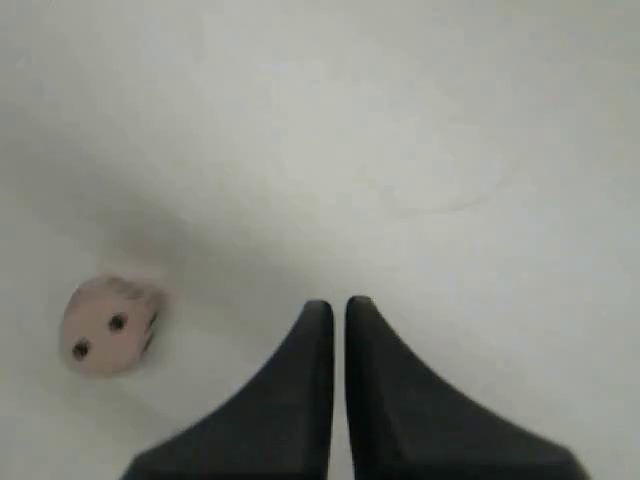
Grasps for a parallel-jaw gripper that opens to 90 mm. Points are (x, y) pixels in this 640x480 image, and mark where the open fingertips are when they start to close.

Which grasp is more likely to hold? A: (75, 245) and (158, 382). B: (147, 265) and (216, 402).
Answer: A

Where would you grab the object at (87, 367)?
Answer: [[59, 271], [170, 359]]

